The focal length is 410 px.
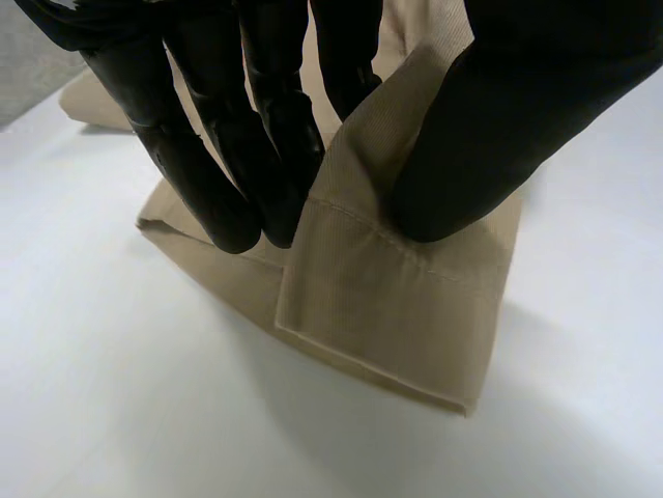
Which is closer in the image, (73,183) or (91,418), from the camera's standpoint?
(91,418)

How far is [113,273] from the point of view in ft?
0.749

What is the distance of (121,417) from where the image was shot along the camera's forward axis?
166mm

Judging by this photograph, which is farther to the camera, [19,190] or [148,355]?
[19,190]

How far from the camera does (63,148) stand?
1.237 feet

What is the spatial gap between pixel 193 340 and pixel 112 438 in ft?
0.157

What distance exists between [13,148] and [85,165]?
0.159m

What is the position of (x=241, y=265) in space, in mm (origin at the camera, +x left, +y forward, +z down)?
(44, 200, 6)

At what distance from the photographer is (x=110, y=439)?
0.529 feet

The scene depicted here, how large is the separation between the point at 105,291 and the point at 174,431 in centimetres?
10.2

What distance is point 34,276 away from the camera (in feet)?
0.825

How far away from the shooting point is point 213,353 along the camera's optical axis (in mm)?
173

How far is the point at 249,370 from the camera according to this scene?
0.163m

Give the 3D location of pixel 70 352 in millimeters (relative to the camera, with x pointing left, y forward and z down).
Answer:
(128, 198, 49)

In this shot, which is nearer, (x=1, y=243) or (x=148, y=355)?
(x=148, y=355)

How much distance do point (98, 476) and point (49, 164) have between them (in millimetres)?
316

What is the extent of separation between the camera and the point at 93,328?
0.205m
